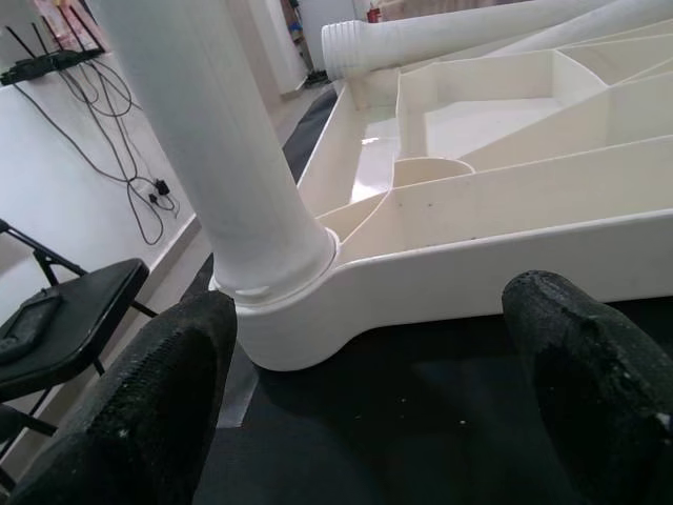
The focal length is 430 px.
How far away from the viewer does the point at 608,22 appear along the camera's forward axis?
0.34 m

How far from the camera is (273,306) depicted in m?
0.16

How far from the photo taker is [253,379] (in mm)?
189

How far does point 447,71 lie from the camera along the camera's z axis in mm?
390

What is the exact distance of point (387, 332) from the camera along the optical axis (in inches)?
7.41

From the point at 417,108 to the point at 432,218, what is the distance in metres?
0.24

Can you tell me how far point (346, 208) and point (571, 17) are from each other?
0.31 meters

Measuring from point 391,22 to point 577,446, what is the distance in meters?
0.43

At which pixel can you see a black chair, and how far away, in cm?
(63, 317), 90.2 cm

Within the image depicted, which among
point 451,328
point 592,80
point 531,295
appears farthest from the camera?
point 592,80

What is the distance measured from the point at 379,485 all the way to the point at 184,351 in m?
0.10

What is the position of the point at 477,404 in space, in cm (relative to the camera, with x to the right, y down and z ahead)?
(4.9, 5.5, 15.0)

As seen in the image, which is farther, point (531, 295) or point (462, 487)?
point (462, 487)

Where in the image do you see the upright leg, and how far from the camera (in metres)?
[211,158], 0.142 metres

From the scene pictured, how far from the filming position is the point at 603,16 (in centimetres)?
33.8

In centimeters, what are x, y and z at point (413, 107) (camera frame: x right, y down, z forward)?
(7.3, -13.4, 40.8)

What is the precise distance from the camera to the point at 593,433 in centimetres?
6.8

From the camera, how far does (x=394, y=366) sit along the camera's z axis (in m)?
0.17

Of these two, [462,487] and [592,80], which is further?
[592,80]
